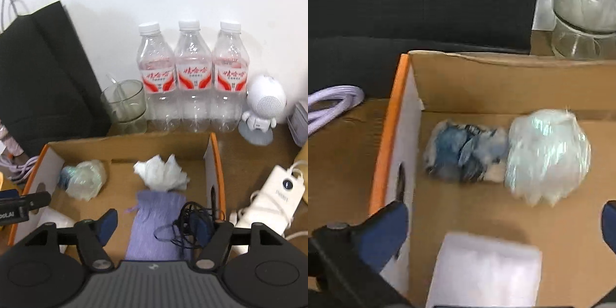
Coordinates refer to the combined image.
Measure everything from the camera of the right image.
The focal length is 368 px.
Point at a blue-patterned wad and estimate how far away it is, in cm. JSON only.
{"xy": [466, 153], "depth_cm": 28.3}
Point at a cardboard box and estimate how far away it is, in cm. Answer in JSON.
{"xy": [611, 82], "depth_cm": 30.1}
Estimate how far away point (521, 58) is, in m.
0.280
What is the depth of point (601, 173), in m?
0.298
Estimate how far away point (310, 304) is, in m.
0.056
